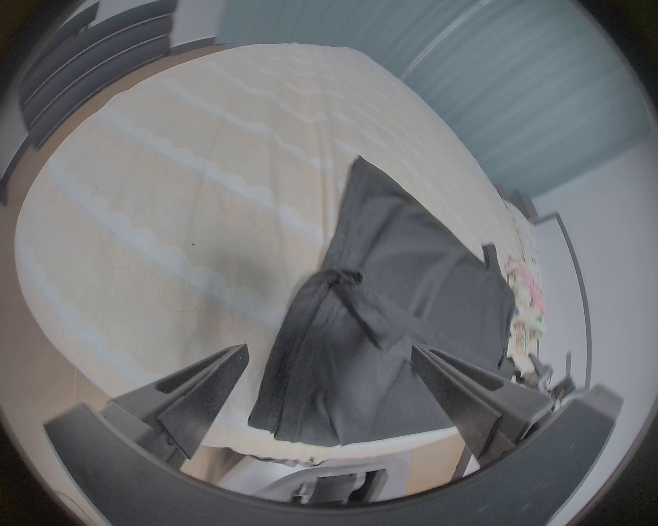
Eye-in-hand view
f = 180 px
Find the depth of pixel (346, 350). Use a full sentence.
The camera sees pixel (346, 350) at a depth of 0.124 m.
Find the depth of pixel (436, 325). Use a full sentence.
The camera sees pixel (436, 325) at a depth of 0.191 m.
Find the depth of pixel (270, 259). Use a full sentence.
The camera sees pixel (270, 259) at a depth of 0.128 m.
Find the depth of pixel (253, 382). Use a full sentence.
The camera sees pixel (253, 382) at a depth of 0.099 m.
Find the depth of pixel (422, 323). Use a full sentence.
The camera sees pixel (422, 323) at a depth of 0.176 m.
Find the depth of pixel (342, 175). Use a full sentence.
The camera sees pixel (342, 175) at a depth of 0.190 m.
